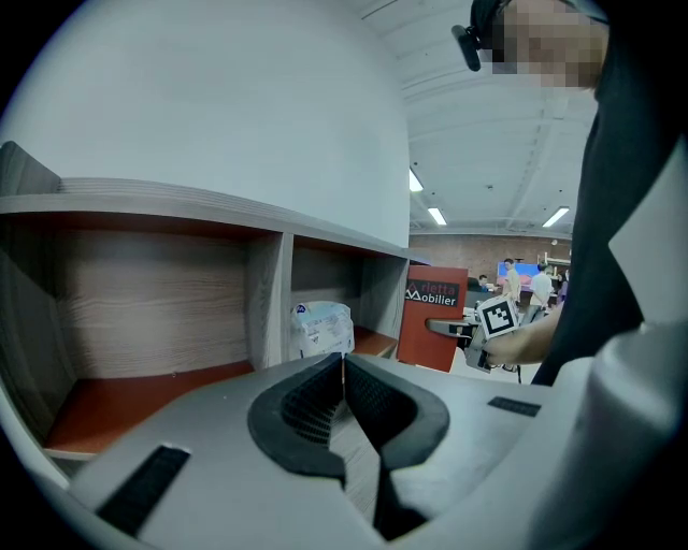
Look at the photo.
Quick one: depth of the book @ (x=434, y=317), in mm? No need to be exact. 349 mm
distance from the packet @ (x=319, y=329) to the book @ (x=434, y=317), in mm? No need to be exact. 269 mm
The packet @ (x=319, y=329) — depth, in mm? No need to be exact. 264 mm
Which would the camera see as farther away: the spot at pixel (x=360, y=357) or the spot at pixel (x=221, y=339)? the spot at pixel (x=221, y=339)
Which is nearer to the camera, would you say: the spot at pixel (x=456, y=241) or the spot at pixel (x=444, y=170)? the spot at pixel (x=444, y=170)
What's the camera's distance to the spot at pixel (x=352, y=331), in mm? No need to be exact. 317 mm
